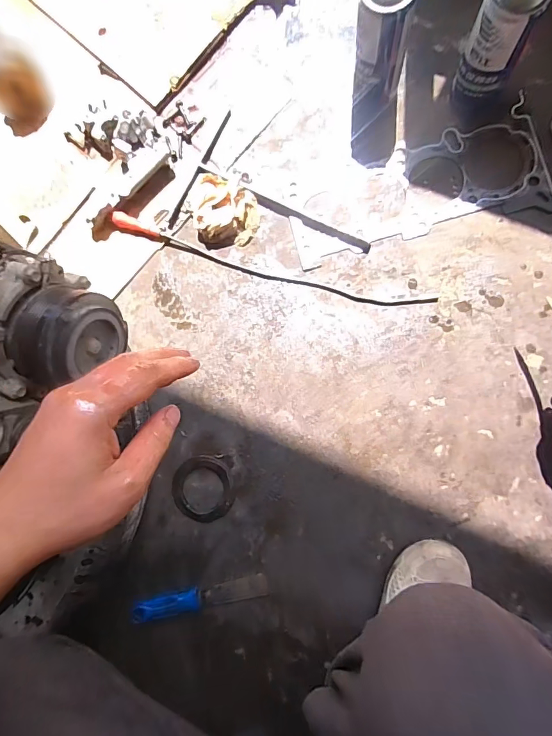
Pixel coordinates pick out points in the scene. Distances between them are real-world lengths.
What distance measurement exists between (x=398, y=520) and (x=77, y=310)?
0.494 m

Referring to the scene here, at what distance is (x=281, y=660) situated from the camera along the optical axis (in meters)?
0.588

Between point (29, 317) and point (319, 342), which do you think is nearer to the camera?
point (29, 317)

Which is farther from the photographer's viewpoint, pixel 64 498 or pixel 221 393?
pixel 221 393

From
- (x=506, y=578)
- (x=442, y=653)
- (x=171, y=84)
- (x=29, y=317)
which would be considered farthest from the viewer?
(x=171, y=84)

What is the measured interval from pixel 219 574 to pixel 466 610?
0.475m

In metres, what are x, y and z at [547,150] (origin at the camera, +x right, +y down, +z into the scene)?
(0.375, -0.301, 0.581)

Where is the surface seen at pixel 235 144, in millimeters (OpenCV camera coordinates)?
(-64, -353, 640)

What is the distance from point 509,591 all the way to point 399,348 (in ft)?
1.183

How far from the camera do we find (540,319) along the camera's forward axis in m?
0.566

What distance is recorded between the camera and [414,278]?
23.17 inches

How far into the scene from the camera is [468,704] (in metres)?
0.174

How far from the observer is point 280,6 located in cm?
64.5

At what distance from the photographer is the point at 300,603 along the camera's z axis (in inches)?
23.22

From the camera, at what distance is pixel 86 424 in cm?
21.9

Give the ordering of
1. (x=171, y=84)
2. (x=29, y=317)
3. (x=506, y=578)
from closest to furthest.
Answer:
(x=29, y=317)
(x=506, y=578)
(x=171, y=84)

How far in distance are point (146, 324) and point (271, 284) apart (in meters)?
0.210

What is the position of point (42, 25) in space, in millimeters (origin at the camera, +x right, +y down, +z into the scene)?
(-401, -587, 683)

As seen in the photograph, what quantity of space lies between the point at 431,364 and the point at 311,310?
186 millimetres

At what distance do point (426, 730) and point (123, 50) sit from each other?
895mm

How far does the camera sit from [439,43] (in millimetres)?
610

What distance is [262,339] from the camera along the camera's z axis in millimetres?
615

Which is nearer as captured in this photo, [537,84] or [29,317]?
[29,317]
